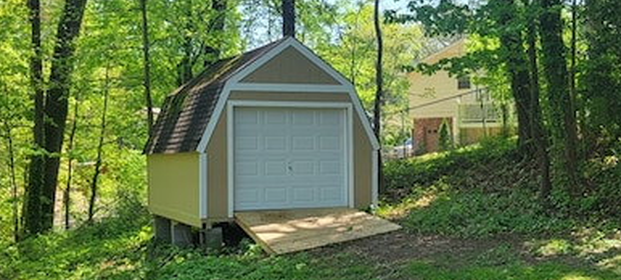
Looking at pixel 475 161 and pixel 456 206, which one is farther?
pixel 475 161

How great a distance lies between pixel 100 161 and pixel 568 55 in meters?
12.7

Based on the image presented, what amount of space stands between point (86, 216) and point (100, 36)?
7.27 metres

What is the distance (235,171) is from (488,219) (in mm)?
3850

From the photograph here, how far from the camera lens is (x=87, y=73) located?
15.3 meters

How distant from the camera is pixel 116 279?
8547 millimetres

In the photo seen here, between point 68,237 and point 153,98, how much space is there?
407 centimetres

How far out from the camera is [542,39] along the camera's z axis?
9.50 metres

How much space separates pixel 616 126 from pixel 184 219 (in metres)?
6.61

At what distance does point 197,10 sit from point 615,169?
9479 millimetres

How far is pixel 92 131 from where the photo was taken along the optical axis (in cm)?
1823

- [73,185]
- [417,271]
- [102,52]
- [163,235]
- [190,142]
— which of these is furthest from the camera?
[73,185]

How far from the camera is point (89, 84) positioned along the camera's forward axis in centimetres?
1550

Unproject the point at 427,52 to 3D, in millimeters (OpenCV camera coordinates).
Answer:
(8512, -6393, 47758)

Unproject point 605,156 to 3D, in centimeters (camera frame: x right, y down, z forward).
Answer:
(450, 26, 969)

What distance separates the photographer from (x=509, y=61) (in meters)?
10.5

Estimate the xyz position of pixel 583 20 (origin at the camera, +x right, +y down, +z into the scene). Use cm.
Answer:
(400, -176, 938)

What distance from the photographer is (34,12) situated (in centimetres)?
1411

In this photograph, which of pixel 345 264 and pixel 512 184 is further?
pixel 512 184

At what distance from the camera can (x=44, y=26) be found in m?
15.5

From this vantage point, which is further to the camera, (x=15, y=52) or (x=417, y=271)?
(x=15, y=52)

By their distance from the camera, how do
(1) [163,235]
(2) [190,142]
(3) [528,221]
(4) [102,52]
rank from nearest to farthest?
1. (3) [528,221]
2. (2) [190,142]
3. (1) [163,235]
4. (4) [102,52]

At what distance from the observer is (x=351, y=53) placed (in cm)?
1949
